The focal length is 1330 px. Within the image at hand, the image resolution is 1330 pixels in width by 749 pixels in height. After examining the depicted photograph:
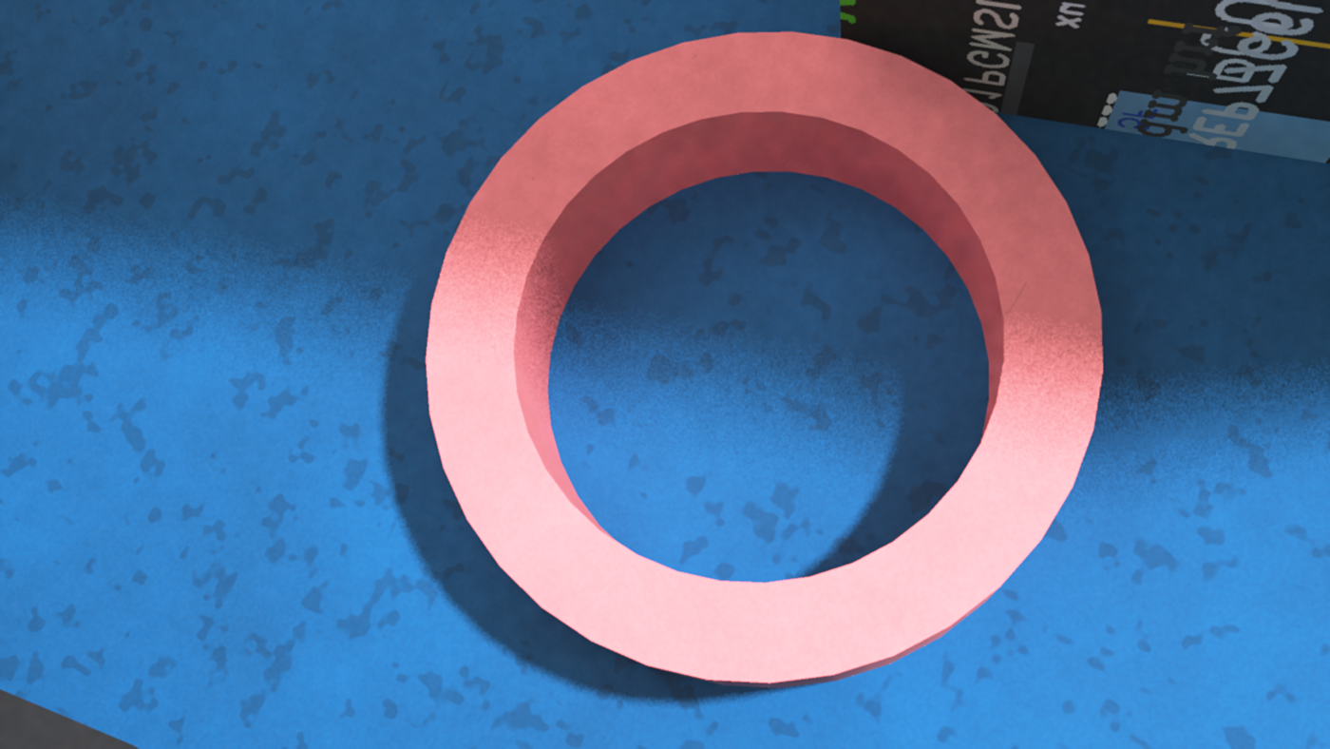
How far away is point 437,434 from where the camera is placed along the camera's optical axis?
0.686 feet

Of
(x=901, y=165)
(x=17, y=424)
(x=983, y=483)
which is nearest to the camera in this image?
(x=983, y=483)

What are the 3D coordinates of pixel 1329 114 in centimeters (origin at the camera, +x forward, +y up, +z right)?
(20.9, 4.1, 10.4)

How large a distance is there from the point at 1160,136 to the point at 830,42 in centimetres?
6.1

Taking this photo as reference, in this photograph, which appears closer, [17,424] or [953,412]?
[953,412]

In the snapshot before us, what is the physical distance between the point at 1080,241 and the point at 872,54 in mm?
45

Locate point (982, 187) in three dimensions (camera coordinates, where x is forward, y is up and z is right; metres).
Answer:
(0.207, 0.029, 0.049)

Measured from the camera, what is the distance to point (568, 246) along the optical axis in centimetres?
22.6

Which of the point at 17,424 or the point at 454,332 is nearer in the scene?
the point at 454,332

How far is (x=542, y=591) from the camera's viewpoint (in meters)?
0.200

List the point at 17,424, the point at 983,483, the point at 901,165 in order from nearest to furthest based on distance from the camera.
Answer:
1. the point at 983,483
2. the point at 901,165
3. the point at 17,424

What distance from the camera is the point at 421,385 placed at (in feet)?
0.779

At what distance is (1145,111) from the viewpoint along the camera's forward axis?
0.728 ft

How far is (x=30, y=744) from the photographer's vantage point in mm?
143

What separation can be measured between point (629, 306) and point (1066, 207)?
7.6 cm

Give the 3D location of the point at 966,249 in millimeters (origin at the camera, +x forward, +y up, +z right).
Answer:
(216, 20, 49)

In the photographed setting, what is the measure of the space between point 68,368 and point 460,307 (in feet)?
0.282

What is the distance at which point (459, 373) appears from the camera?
21.1 centimetres

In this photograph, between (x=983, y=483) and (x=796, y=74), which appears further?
(x=796, y=74)

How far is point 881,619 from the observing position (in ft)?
0.631

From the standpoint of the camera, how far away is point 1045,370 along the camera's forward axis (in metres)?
0.198

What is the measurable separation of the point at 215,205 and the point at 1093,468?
166mm

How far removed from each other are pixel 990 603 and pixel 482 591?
0.277ft
